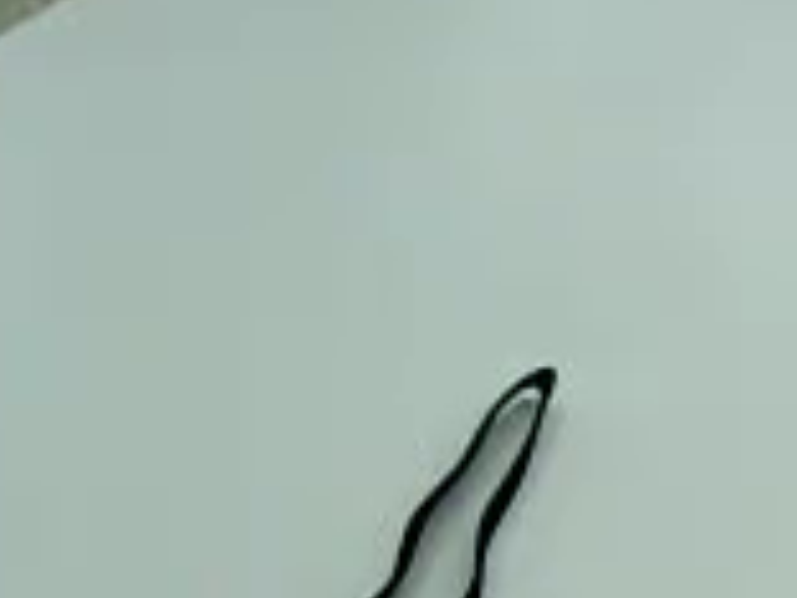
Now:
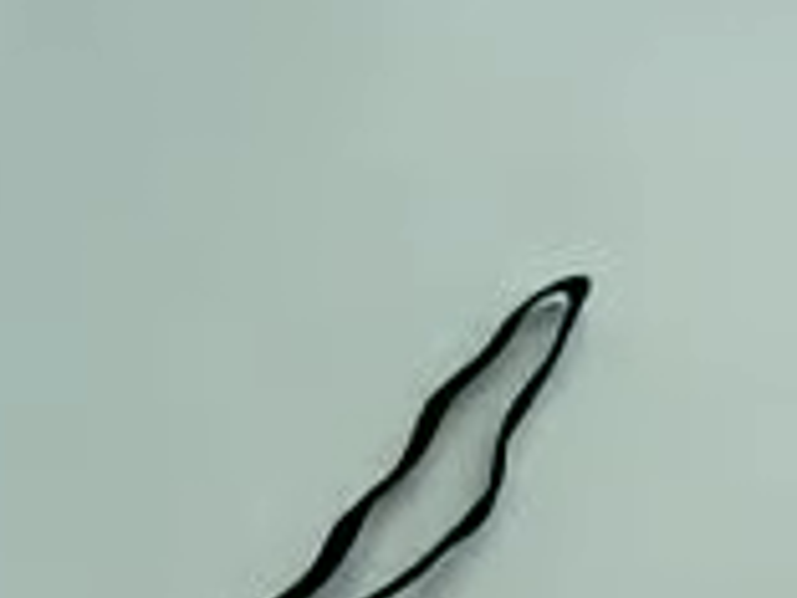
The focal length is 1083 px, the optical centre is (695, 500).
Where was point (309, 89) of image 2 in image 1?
[310, 224]
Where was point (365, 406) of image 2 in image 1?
[382, 521]
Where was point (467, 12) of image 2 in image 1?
[458, 121]
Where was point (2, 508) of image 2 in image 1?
out of view
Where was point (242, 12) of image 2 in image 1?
[241, 160]
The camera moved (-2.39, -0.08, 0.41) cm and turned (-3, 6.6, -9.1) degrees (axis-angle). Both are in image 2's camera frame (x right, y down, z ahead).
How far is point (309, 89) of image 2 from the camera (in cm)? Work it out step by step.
In image 1: (310, 224)
Lens distortion: too large to triangulate
Estimated depth ≈ 28.8 cm
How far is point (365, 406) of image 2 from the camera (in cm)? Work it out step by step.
In image 1: (382, 521)
Lens distortion: too large to triangulate
Estimated depth ≈ 20.5 cm
